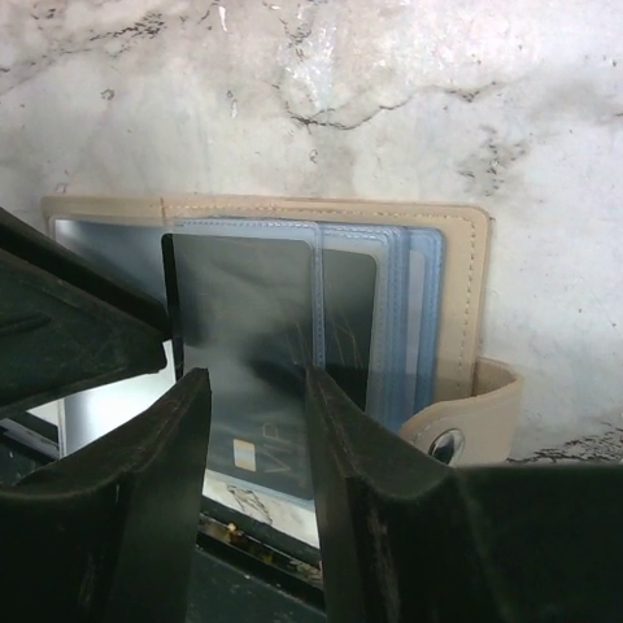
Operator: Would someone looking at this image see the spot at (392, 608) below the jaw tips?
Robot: yes
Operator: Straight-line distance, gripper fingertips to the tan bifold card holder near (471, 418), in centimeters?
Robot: 5.9
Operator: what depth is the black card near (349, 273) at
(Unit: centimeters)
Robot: 13.8
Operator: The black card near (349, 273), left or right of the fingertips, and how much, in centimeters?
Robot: right by 2.6
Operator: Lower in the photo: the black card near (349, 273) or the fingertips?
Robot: the fingertips
